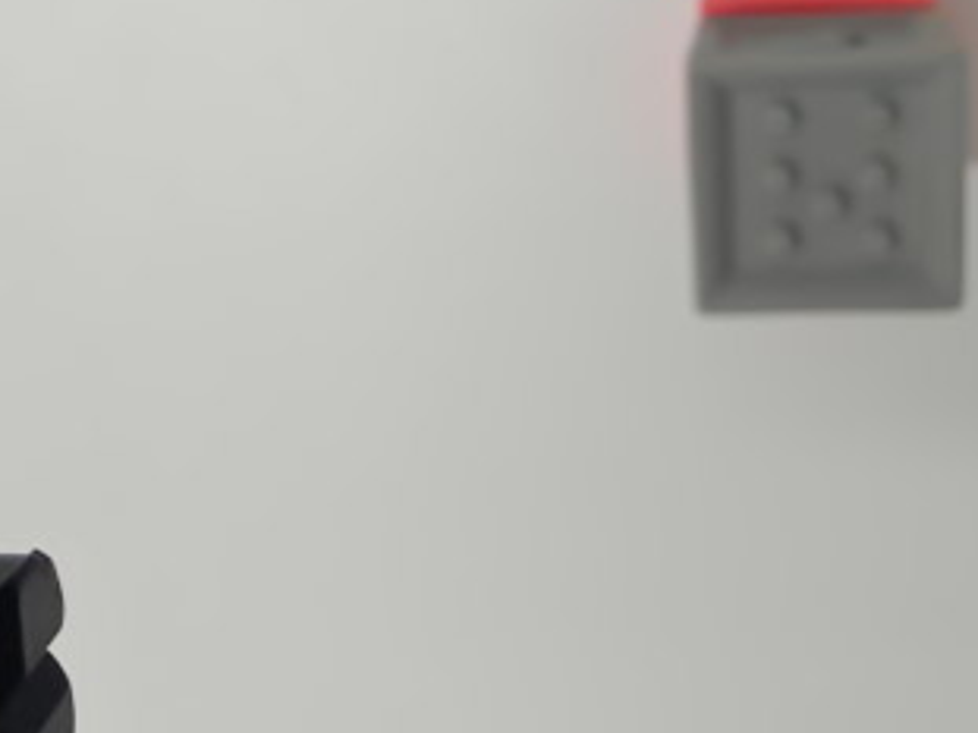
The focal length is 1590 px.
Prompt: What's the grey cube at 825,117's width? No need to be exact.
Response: roughly 0.05 metres

